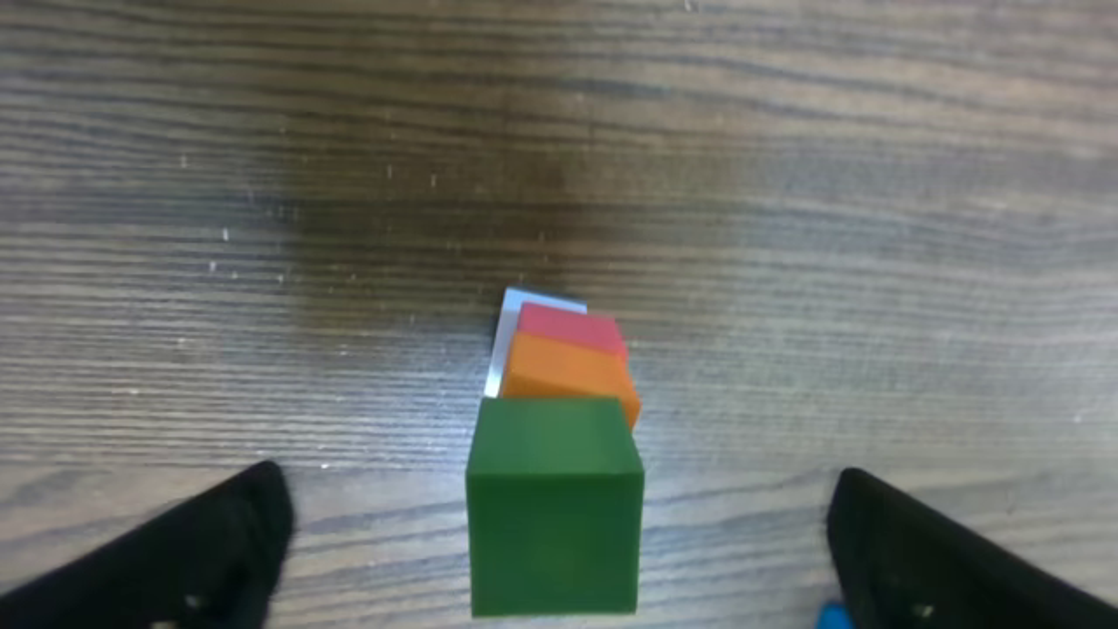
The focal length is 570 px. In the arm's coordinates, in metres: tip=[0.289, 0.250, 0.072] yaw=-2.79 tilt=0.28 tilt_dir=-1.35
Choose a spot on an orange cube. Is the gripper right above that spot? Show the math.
Orange cube: at (563, 371)
Where the gripper would land: (557, 496)
Error right in the picture: about 0.001 m
Error up in the picture: about 0.015 m
Picture right, in the arm's axes = (cos(yaw), sin(yaw)) = (cos(-2.79), sin(-2.79)) = (-0.939, -0.344)
Picture up, in the arm's axes = (-sin(yaw), cos(yaw)) = (0.344, -0.939)
Move = error right * picture right + error up * picture up = 0.001 * (-0.939, -0.344) + 0.015 * (0.344, -0.939) = (0.004, -0.014) m
Goal = tip + move = (0.289, 0.250) + (0.004, -0.014) = (0.293, 0.236) m
Length of the move = sqrt(0.004^2 + (-0.014)^2) = 0.015 m
Lined up (within 0.02 m)? 0.015 < 0.02, so yes
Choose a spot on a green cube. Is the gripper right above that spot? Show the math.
Green cube: at (554, 505)
Where the gripper would land: (557, 496)
Error right in the picture: about -0.001 m
Error up in the picture: about 0.004 m
Picture right, in the arm's axes = (cos(yaw), sin(yaw)) = (cos(-2.79), sin(-2.79)) = (-0.939, -0.344)
Picture up, in the arm's axes = (-sin(yaw), cos(yaw)) = (0.344, -0.939)
Move = error right * picture right + error up * picture up = -0.001 * (-0.939, -0.344) + 0.004 * (0.344, -0.939) = (0.002, -0.003) m
Goal = tip + move = (0.289, 0.250) + (0.002, -0.003) = (0.291, 0.247) m
Length of the move = sqrt(0.002^2 + (-0.003)^2) = 0.004 m
Lined up (within 0.02 m)? 0.004 < 0.02, so yes
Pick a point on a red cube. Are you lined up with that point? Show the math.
Red cube: at (570, 320)
Where the gripper would land: (557, 496)
Error right in the picture: about 0.005 m
Error up in the picture: about 0.019 m
Picture right, in the arm's axes = (cos(yaw), sin(yaw)) = (cos(-2.79), sin(-2.79)) = (-0.939, -0.344)
Picture up, in the arm's axes = (-sin(yaw), cos(yaw)) = (0.344, -0.939)
Move = error right * picture right + error up * picture up = 0.005 * (-0.939, -0.344) + 0.019 * (0.344, -0.939) = (0.002, -0.020) m
Goal = tip + move = (0.289, 0.250) + (0.002, -0.020) = (0.291, 0.230) m
Length of the move = sqrt(0.002^2 + (-0.020)^2) = 0.02010 m
Lined up (within 0.02 m)? 0.02010 >= 0.02, so no
